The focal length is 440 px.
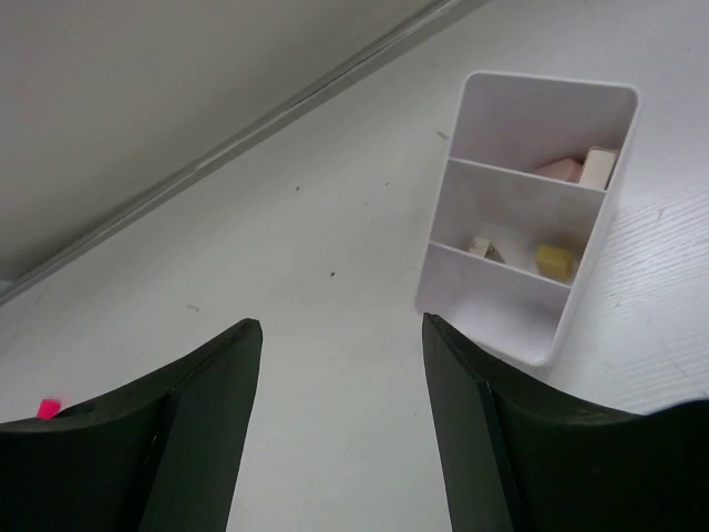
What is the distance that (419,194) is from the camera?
1.330 ft

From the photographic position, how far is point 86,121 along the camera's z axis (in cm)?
46.0

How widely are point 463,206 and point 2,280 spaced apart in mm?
763

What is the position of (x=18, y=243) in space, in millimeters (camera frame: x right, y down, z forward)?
(-488, -37, 624)

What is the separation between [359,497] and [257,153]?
380mm

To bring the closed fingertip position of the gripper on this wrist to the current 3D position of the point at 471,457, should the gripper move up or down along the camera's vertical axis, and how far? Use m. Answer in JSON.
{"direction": "down", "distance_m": 0.019}

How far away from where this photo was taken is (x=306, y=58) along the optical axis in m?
0.47

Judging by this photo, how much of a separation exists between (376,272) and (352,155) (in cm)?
13.0

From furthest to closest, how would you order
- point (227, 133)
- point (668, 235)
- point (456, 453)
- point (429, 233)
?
point (227, 133) > point (668, 235) > point (429, 233) > point (456, 453)

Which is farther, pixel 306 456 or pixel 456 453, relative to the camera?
pixel 306 456

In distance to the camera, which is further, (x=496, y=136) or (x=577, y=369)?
(x=577, y=369)

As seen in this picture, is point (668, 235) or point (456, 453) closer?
point (456, 453)

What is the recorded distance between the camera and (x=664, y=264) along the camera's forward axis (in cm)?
30.4

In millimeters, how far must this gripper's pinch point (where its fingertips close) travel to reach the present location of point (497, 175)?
164

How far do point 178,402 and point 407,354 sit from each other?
30.3 cm

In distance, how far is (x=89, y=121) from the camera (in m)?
0.46

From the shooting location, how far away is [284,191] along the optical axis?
0.48 meters

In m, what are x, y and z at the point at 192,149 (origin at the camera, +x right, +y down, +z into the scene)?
(-0.207, -0.151, 0.548)

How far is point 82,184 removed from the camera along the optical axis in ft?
1.80

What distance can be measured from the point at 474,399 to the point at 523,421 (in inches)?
0.91

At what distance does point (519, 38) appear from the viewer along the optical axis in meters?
0.40

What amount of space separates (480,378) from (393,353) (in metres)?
0.29

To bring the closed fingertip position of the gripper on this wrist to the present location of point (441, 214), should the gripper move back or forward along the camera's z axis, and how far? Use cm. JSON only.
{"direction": "forward", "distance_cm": 13.9}

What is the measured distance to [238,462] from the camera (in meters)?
0.12

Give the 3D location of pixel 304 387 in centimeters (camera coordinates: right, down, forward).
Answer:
(-4.9, 11.0, 40.7)

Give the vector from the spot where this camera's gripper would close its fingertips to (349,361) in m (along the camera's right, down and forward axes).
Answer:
(-0.001, 0.064, 0.244)

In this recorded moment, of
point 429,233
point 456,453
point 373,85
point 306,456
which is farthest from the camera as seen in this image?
point 373,85
